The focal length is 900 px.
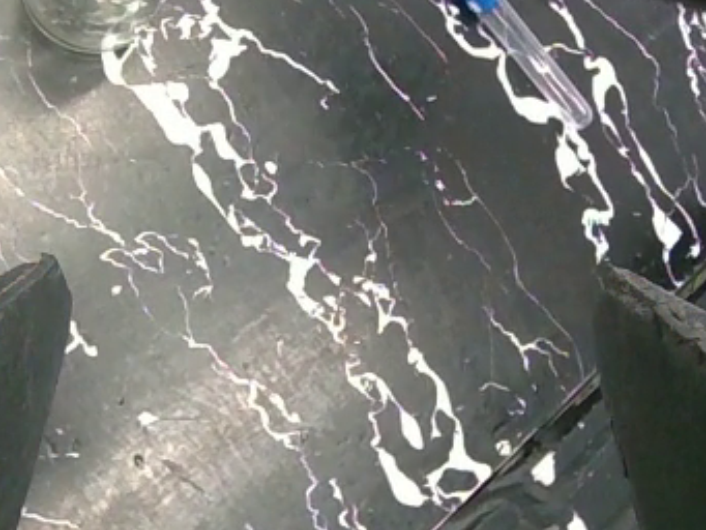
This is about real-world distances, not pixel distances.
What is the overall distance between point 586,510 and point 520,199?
130 millimetres

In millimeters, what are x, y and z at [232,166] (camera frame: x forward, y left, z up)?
(321, 43, 36)

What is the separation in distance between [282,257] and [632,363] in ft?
0.669

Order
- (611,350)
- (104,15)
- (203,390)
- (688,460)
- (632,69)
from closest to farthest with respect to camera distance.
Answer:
(688,460) < (611,350) < (104,15) < (203,390) < (632,69)

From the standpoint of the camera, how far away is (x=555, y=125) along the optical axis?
0.395 m

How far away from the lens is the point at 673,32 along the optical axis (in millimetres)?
440

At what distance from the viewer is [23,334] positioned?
5.20 inches

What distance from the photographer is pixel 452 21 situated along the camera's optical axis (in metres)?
0.376

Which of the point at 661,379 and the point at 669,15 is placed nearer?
the point at 661,379

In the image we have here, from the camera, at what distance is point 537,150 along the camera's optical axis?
388 millimetres

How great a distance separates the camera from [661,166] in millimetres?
422

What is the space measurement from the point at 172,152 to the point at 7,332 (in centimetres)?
19.3

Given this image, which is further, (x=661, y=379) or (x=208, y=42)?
(x=208, y=42)

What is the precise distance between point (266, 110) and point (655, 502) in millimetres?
235

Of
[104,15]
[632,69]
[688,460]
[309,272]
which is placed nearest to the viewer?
[688,460]

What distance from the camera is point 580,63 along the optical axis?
408 millimetres

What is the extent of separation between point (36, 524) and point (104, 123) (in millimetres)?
130

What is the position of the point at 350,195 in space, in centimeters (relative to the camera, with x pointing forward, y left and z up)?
(34.2, 0.1, 2.7)

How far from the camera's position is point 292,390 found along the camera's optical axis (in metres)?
0.322

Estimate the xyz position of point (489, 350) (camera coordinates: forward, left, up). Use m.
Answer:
(0.362, -0.054, -0.034)

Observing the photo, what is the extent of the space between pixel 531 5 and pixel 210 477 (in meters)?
0.246

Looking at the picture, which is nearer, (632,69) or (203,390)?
(203,390)

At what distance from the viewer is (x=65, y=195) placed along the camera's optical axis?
292 mm
